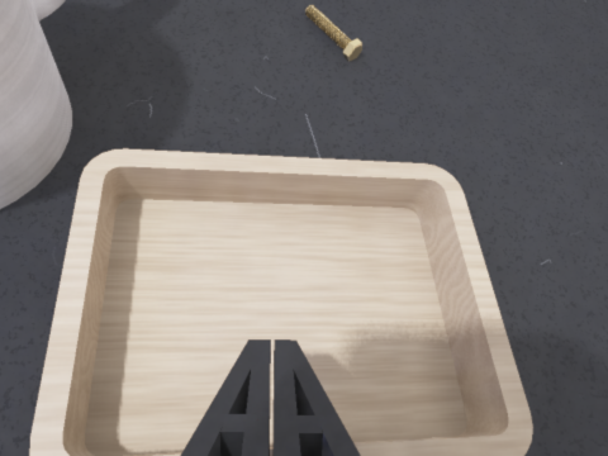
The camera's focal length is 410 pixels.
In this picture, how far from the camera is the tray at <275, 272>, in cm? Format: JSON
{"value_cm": 12.4}
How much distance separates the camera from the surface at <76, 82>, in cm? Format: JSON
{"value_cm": 14.4}
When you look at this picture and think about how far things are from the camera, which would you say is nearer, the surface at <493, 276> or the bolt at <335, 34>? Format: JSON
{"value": "surface at <493, 276>"}
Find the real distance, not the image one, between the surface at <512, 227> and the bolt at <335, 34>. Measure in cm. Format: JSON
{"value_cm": 10.5}
